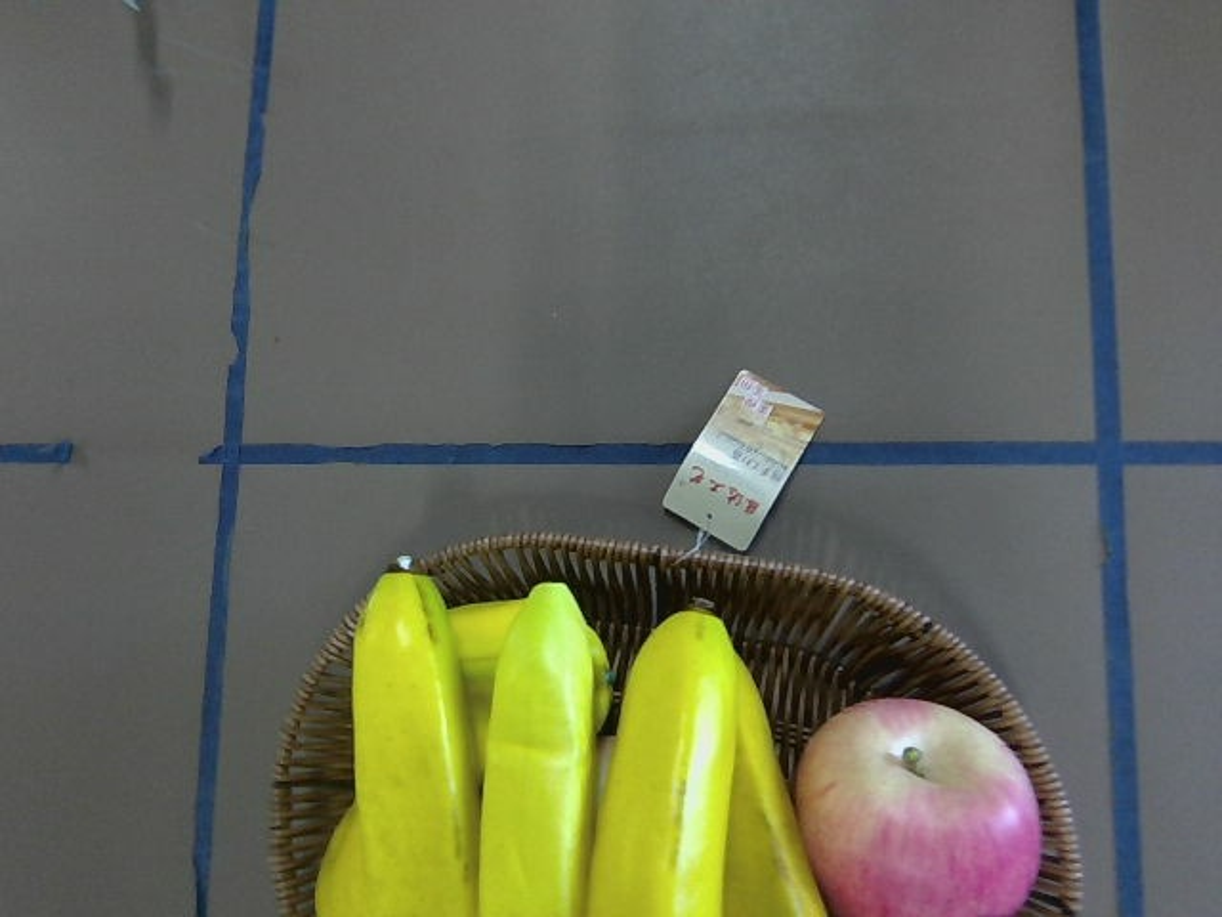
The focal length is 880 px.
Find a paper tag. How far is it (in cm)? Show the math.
Pixel: (757, 434)
Edge pixels: (701, 528), (783, 390)
Size in the image = √((783 - 701)² + (528 - 390)²) = 161 px
Physical size ≈ 7.2 cm
Distance = focal length · physical size / size in the image = 880 · 7.2 / 161 = 39.4 cm
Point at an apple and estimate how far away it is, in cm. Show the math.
Pixel: (919, 807)
Edge pixels: (797, 807), (1037, 807)
Size in the image = 1037 - 797 = 240 px
Physical size ≈ 7.9 cm
Distance = focal length · physical size / size in the image = 880 · 7.9 / 240 = 29.0 cm
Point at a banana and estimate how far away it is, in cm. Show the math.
Pixel: (663, 812)
Edge pixels: (612, 760), (732, 770)
Size in the image = √((732 - 612)² + (770 - 760)²) = 120 px
Physical size ≈ 3.9 cm
Distance = focal length · physical size / size in the image = 880 · 3.9 / 120 = 28.6 cm
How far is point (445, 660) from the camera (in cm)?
30.9
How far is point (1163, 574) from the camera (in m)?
0.362
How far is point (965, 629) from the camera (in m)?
0.371
